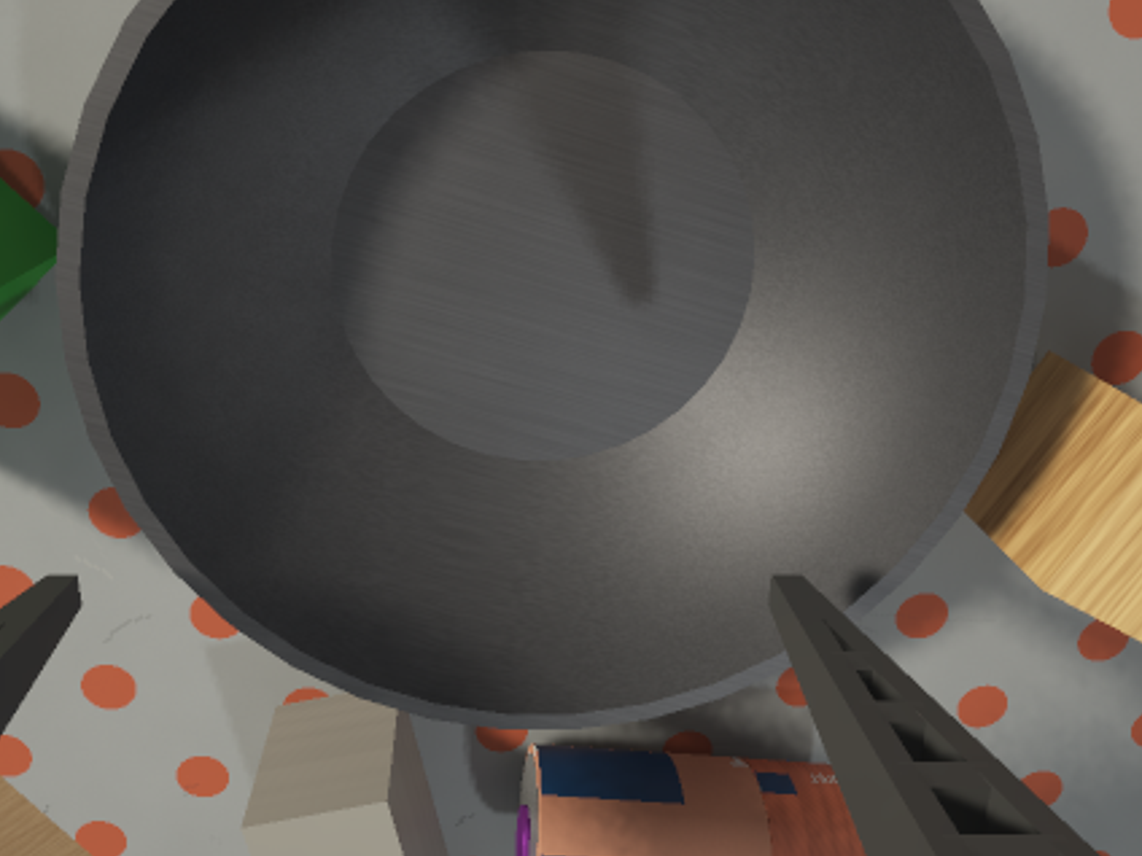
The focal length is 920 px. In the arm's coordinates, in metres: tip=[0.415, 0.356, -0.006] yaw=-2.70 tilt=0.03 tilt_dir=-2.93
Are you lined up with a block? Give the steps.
Block: pixel (351, 835)
Where the gripper would land: (438, 448)
Error right in the image ≈ -0.014 m
Error up in the image ≈ -0.061 m
Image right, in the arm's axes = (cos(yaw), sin(yaw)) = (cos(-2.70), sin(-2.70)) = (-0.904, -0.427)
Image up, in the arm's axes = (-sin(yaw), cos(yaw)) = (0.427, -0.904)
Move = error right · image right + error up · image up = -0.014 · (-0.904, -0.427) + (-0.061) · (0.427, -0.904) = (-0.013, 0.061) m
Goal = tip + move = (0.415, 0.356) + (-0.013, 0.061) = (0.402, 0.417) m
Distance to move = √((-0.013)² + 0.061²) = 0.062 m
Lined up (within 0.02 m)? 0.062 ≥ 0.02, so no
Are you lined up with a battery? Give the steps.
Battery: pixel (688, 854)
Where the gripper would land: (438, 448)
Error right in the image ≈ 0.044 m
Error up in the image ≈ -0.068 m
Image right, in the arm's axes = (cos(yaw), sin(yaw)) = (cos(-2.70), sin(-2.70)) = (-0.904, -0.427)
Image up, in the arm's axes = (-sin(yaw), cos(yaw)) = (0.427, -0.904)
Move = error right · image right + error up · image up = 0.044 · (-0.904, -0.427) + (-0.068) · (0.427, -0.904) = (-0.069, 0.043) m
Goal = tip + move = (0.415, 0.356) + (-0.069, 0.043) = (0.346, 0.399) m
Distance to move = √((-0.069)² + 0.043²) = 0.081 m
Lined up (within 0.02 m)? 0.081 ≥ 0.02, so no
